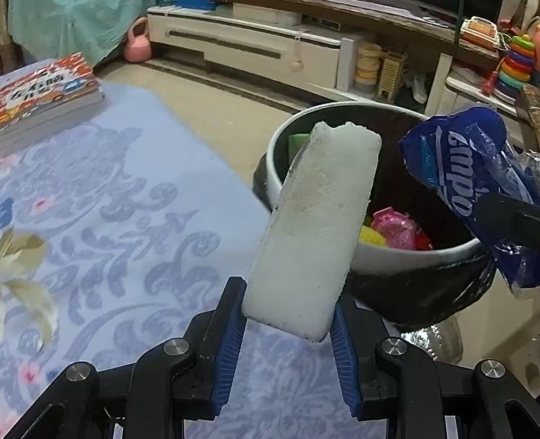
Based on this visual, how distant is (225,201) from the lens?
24.9 centimetres

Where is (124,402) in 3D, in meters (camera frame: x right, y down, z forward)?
(-0.035, 0.044, 0.066)

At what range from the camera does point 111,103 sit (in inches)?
14.55

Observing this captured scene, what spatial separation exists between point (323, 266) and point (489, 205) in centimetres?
8.7

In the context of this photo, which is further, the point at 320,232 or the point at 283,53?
the point at 283,53

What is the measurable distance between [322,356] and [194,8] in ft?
5.732

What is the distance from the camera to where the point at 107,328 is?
0.183m

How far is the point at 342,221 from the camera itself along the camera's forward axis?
10.4 cm

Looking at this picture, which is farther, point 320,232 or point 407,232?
point 407,232

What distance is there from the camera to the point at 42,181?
0.272 metres

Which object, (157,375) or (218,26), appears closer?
(157,375)

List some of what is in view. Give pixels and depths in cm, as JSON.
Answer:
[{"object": "white rectangular foam block", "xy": [318, 232], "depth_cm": 10.3}]

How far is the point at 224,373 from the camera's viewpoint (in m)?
0.080

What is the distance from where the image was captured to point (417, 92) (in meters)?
1.145

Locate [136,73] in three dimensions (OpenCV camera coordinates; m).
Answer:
(-0.745, -0.793, 1.615)

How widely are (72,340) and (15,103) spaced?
34.1 centimetres

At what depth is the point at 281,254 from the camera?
0.333ft

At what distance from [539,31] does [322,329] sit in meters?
1.213
